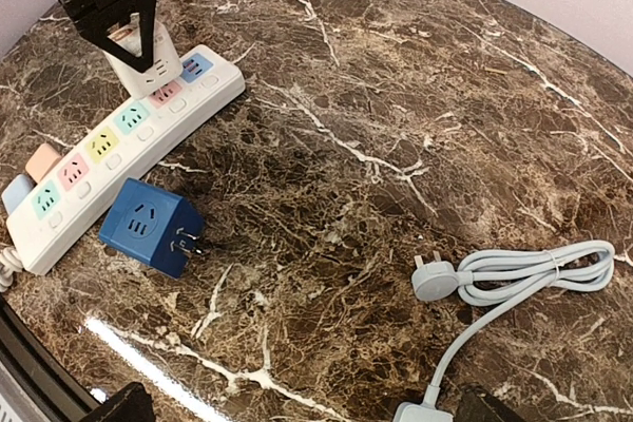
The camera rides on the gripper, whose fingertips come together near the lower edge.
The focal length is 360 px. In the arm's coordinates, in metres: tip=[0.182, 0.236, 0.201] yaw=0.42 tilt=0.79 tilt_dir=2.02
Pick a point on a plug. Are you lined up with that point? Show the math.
Plug: at (153, 226)
Where the gripper would land if it went straight down: (314, 372)
Offset right in the picture: about -0.120 m
Offset up in the picture: about 0.106 m
Picture right, in the arm's axes = (cos(yaw), sin(yaw)) = (cos(0.42), sin(0.42)) = (0.913, 0.408)
Picture up, in the arm's axes = (-sin(yaw), cos(yaw)) = (-0.408, 0.913)
Move = offset right * picture right + offset up * picture up = -0.120 * (0.913, 0.408) + 0.106 * (-0.408, 0.913) = (-0.153, 0.048) m
Target = tip + move = (0.182, 0.236) + (-0.153, 0.048) = (0.029, 0.284) m
Length of the move = sqrt((-0.153)^2 + 0.048^2) = 0.160 m
Lined up (within 0.02 m)? 0.160 >= 0.02, so no
